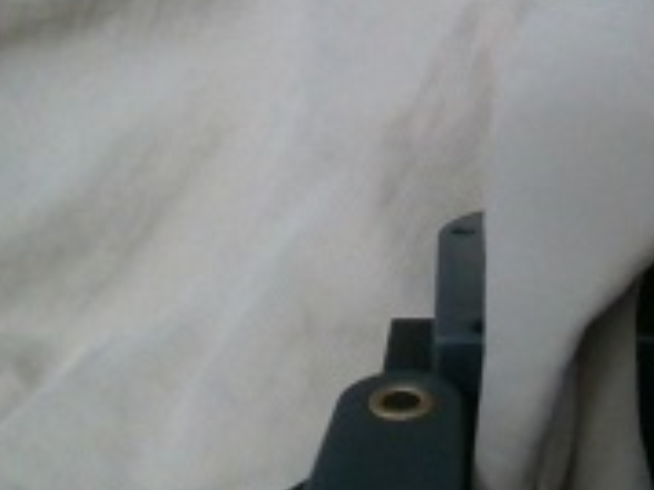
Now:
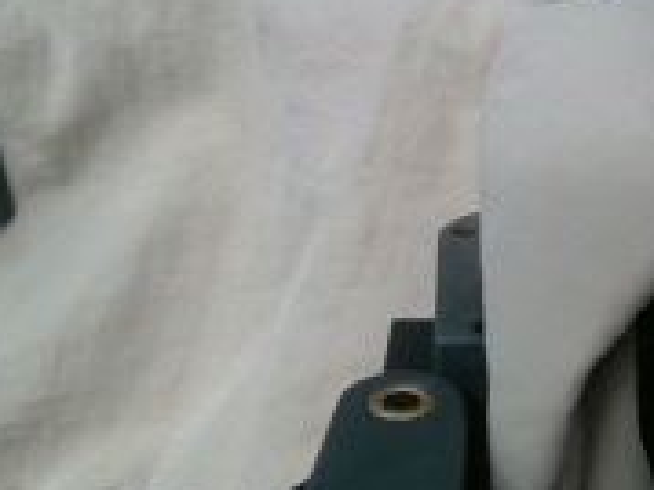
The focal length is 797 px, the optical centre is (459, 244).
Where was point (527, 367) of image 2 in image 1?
moved
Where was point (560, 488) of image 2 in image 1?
moved
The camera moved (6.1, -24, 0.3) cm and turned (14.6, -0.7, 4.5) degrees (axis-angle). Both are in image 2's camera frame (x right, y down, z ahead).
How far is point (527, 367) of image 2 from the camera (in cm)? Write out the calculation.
In image 1: it moved, so can't triangulate
Estimated depth ≈ 7.1 cm
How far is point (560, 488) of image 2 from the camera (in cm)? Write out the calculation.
In image 1: it moved, so can't triangulate
Estimated depth ≈ 7.1 cm
